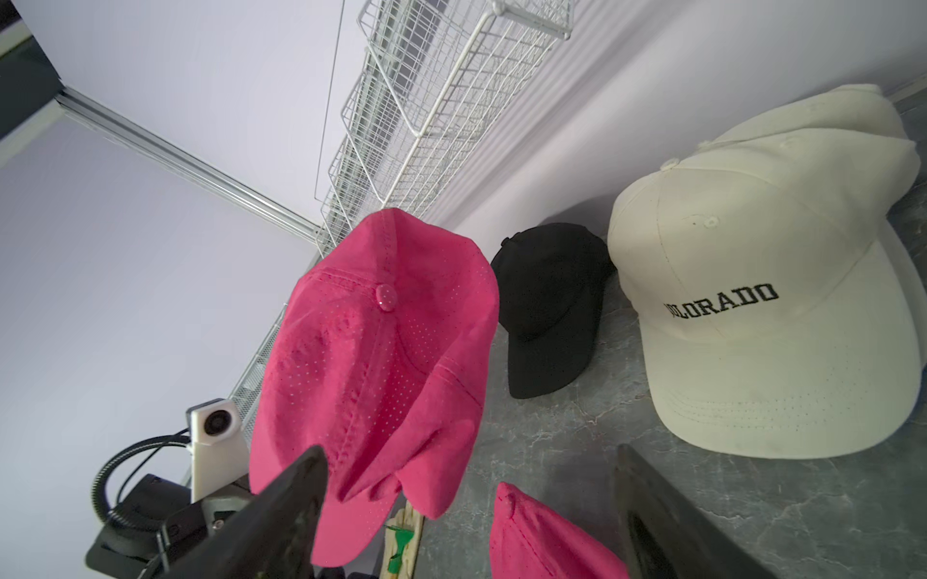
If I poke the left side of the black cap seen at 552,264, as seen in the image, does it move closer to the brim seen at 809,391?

yes

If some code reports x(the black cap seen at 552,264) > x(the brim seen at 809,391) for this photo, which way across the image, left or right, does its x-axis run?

left

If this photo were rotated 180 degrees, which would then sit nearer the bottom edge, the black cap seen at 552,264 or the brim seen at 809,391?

the black cap

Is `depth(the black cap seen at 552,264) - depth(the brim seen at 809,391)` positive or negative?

positive

